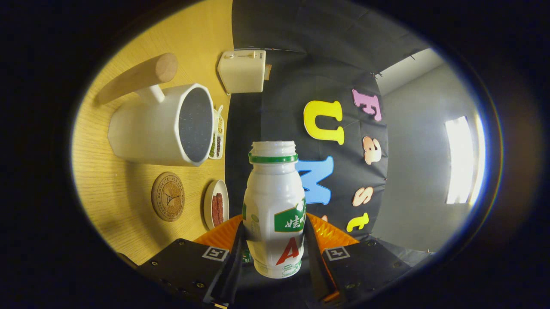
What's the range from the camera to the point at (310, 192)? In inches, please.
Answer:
about 31.1 in
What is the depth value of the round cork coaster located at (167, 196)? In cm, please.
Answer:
about 17.0 cm
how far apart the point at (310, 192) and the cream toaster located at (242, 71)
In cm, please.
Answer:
about 77.1 cm
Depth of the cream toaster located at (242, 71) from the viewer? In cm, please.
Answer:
about 39.5 cm
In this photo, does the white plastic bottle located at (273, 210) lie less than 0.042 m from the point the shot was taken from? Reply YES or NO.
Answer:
NO
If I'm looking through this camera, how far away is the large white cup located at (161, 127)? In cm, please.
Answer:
about 7.3 cm
